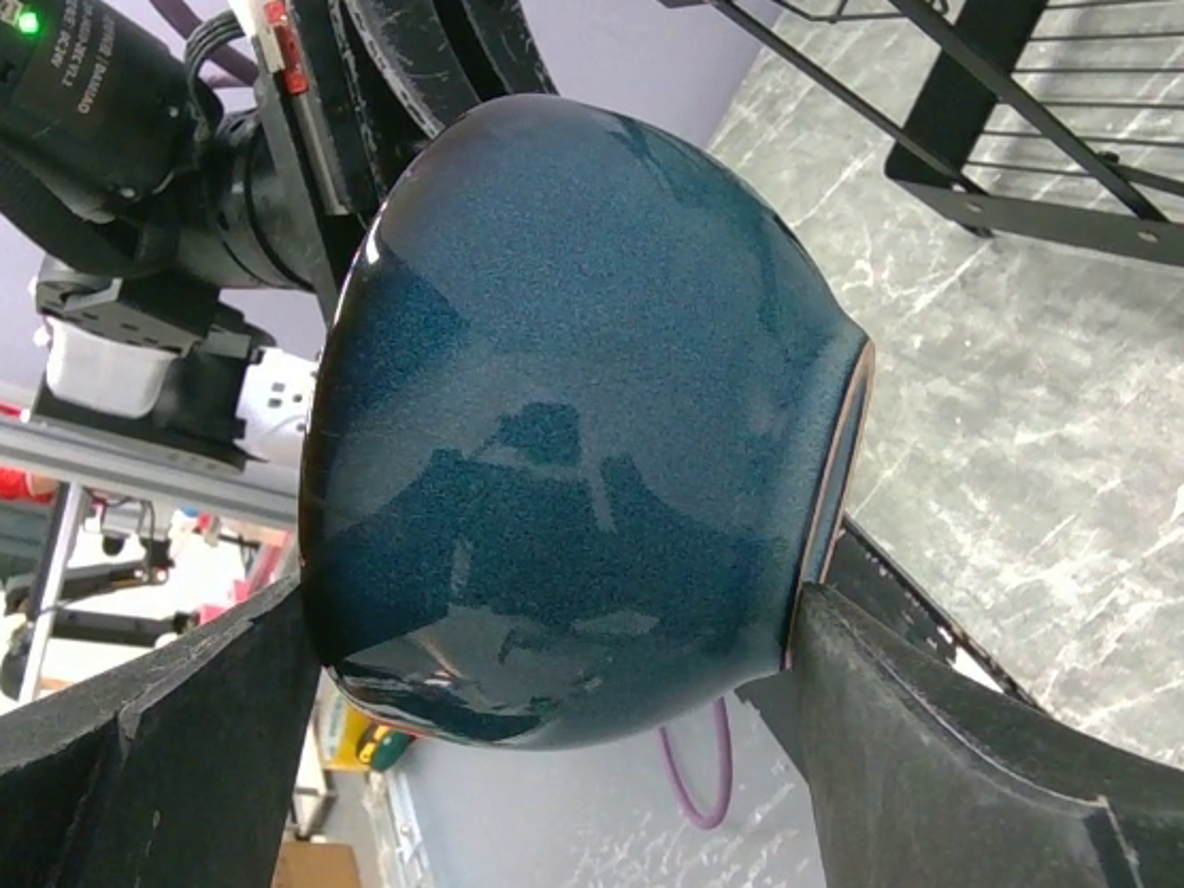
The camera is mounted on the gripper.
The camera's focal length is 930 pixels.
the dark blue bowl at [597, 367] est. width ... 7.8 cm
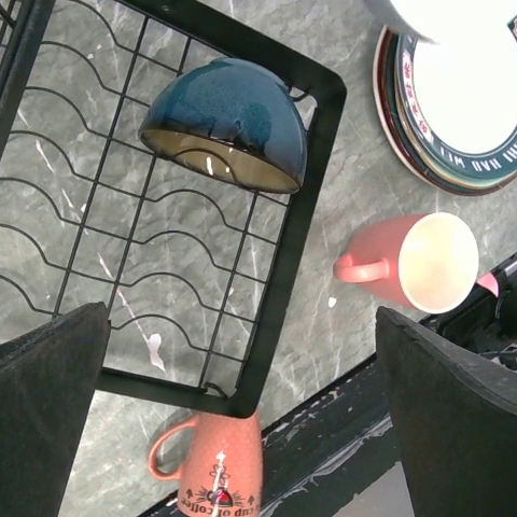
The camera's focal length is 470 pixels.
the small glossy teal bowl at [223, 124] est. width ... 10.3 cm
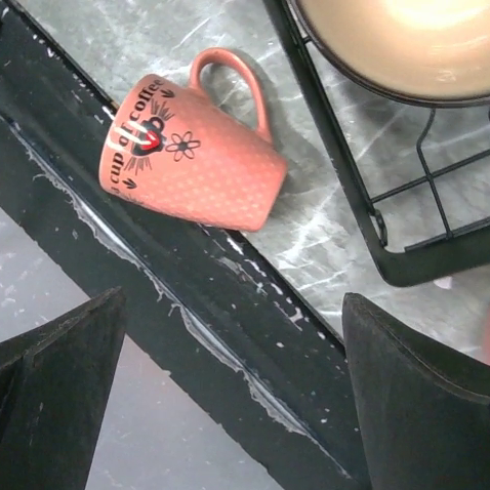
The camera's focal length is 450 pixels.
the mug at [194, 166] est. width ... 8.9 cm
